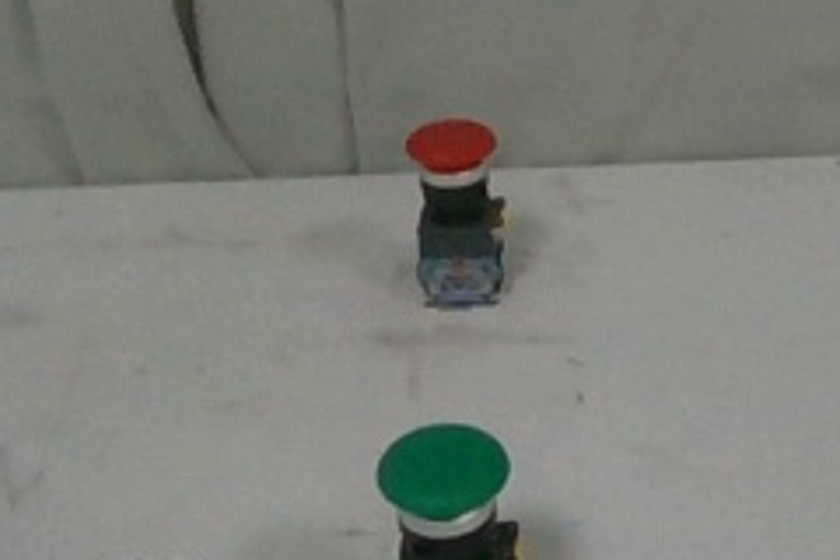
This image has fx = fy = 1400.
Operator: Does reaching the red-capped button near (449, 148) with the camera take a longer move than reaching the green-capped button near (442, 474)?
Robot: Yes.
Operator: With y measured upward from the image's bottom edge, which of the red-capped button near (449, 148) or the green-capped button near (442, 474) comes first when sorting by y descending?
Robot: The red-capped button.
